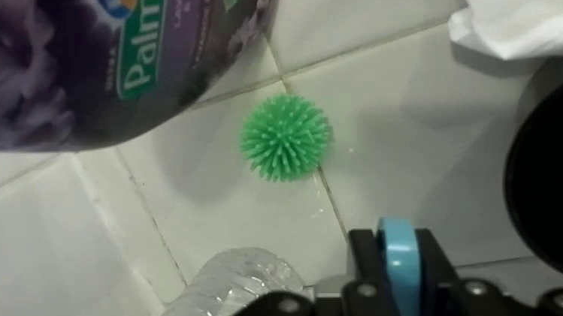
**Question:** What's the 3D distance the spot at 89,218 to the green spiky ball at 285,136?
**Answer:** roughly 14.8 centimetres

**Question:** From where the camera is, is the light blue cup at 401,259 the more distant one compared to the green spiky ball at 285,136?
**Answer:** no

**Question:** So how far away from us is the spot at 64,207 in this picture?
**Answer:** roughly 30.9 centimetres

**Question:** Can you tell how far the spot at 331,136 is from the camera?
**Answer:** roughly 25.7 centimetres

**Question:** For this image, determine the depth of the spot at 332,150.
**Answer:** roughly 26.0 centimetres

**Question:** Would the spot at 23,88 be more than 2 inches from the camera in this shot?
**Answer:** yes

